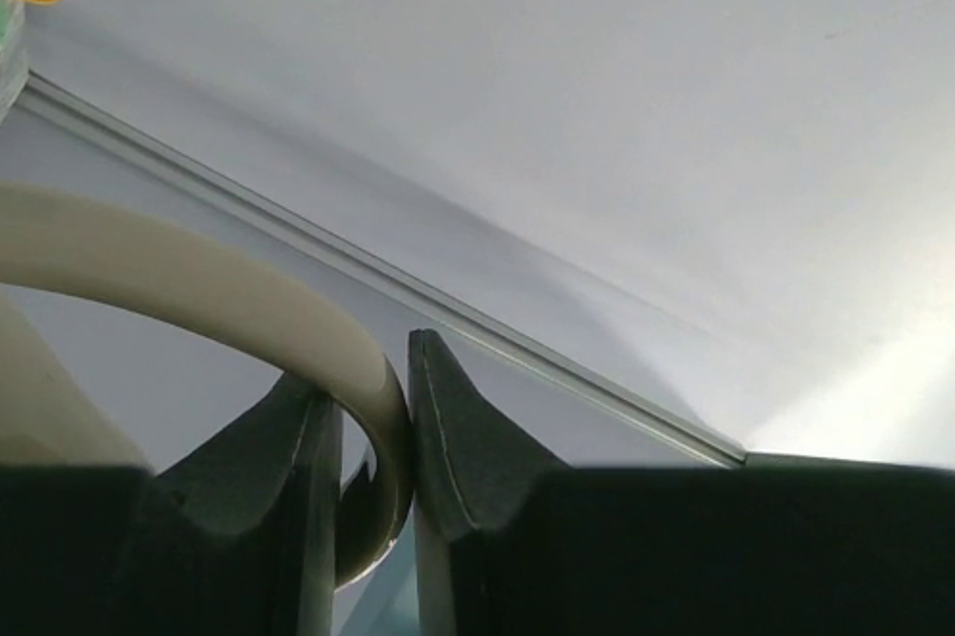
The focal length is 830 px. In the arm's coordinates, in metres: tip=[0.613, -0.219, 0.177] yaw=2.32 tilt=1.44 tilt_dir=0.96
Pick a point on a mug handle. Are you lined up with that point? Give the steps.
Mug handle: at (73, 254)
Where the gripper would land if lowered straight down: left of the picture
Gap right in the picture ≈ 0.014 m
Gap up in the picture ≈ 0.030 m
Picture right, in the arm's axes = (cos(yaw), sin(yaw)) = (cos(2.32), sin(2.32)) = (-0.681, 0.732)
Picture up, in the arm's axes = (-sin(yaw), cos(yaw)) = (-0.732, -0.681)
Move = gap right · picture right + gap up · picture up = 0.014 · (-0.681, 0.732) + 0.030 · (-0.732, -0.681) = (-0.031, -0.010) m
Goal = tip + move = (0.613, -0.219) + (-0.031, -0.010) = (0.582, -0.229) m
Distance to move = √((-0.031)² + (-0.010)²) = 0.033 m
Lined up (within 0.02 m)? 0.033 ≥ 0.02, so no
